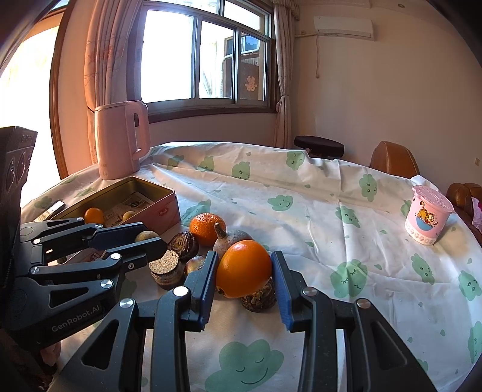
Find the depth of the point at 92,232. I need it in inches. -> 4.6 in
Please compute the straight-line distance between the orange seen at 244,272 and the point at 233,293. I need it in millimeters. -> 15 mm
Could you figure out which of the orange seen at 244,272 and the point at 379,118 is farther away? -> The point at 379,118
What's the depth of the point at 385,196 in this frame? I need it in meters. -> 0.310 m
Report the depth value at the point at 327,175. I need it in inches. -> 13.9 in
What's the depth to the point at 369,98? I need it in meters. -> 1.558 m
